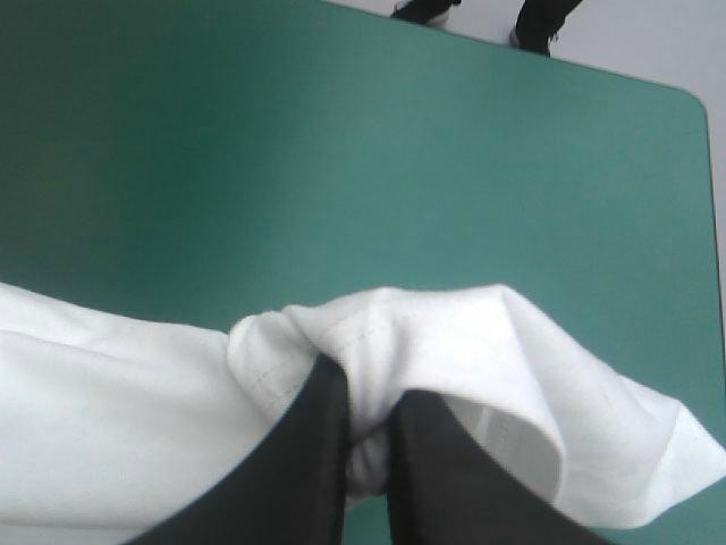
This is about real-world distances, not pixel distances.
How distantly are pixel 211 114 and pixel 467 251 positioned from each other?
0.29 metres

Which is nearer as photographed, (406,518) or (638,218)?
(406,518)

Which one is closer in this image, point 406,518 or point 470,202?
point 406,518

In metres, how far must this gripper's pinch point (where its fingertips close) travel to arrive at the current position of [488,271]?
0.42

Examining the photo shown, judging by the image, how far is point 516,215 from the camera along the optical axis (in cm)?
55.6

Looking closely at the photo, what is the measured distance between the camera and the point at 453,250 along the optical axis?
52.9 centimetres

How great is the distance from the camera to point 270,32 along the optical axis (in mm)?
626

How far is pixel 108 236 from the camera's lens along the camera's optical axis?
1.622ft

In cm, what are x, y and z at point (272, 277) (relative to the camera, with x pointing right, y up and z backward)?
(-7.9, -2.8, -49.4)

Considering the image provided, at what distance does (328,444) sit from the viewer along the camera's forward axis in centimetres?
8.2

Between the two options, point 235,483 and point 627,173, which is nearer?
point 235,483

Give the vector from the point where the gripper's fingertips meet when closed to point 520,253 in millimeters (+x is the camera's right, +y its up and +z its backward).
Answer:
(150, 25, -414)

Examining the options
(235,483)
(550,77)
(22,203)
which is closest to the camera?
(235,483)

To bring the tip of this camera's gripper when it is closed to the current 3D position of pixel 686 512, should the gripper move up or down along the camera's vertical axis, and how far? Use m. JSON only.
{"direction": "down", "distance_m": 0.180}

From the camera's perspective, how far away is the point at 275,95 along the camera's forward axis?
0.59 meters

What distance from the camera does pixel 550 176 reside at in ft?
1.91

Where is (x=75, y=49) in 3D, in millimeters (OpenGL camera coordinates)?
(-295, 203, -582)

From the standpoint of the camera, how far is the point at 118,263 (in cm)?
48.3

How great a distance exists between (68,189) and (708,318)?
23.68 inches

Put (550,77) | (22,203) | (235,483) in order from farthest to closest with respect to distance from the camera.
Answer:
1. (550,77)
2. (22,203)
3. (235,483)

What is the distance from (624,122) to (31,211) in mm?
608

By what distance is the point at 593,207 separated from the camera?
57.2cm

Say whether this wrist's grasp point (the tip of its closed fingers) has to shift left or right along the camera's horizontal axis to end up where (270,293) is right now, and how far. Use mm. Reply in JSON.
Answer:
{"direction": "left", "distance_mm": 81}

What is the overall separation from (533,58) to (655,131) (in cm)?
15.8

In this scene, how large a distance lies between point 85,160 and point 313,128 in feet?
0.71

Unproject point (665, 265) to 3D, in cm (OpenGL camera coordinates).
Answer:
(29.5, -1.8, -55.0)

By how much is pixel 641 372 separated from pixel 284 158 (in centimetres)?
38.3
